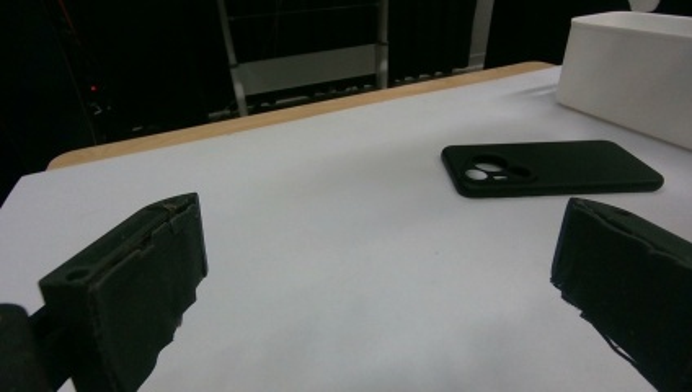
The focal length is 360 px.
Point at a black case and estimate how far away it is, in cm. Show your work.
Position in the image: (550, 167)
Edge pixels: (448, 172), (645, 164)
Span in the image = sqrt((645 - 448)^2 + (172 - 164)^2) = 197 px
Actual span ≈ 16.6 cm
Distance from the camera = focal length * actual span / span in the image = 360 * 16.6 / 197 = 30.3 cm
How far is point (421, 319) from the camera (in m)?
0.19
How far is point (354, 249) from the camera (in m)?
0.24
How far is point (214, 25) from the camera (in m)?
1.67
